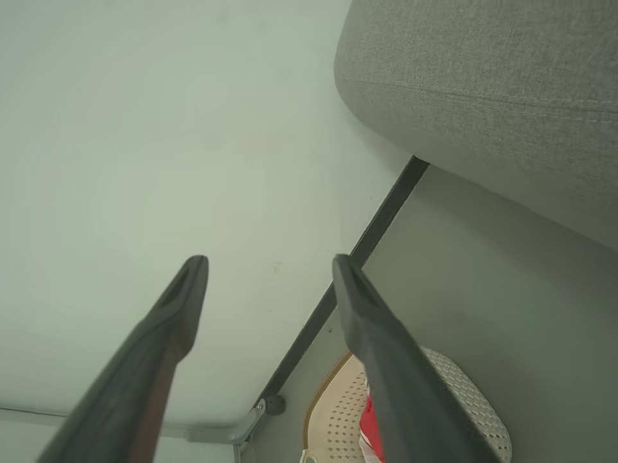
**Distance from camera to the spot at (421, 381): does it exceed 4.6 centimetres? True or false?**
true

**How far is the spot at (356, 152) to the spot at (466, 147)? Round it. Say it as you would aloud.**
thirty-eight centimetres

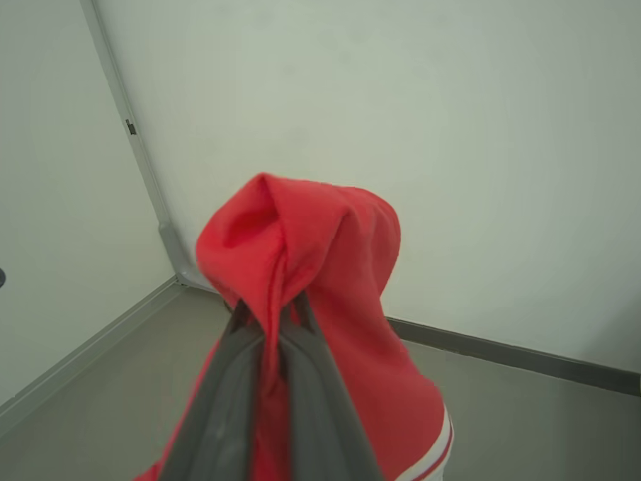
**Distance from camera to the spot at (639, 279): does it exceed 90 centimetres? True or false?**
false

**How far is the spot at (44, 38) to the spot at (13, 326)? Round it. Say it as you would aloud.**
fifty-six centimetres

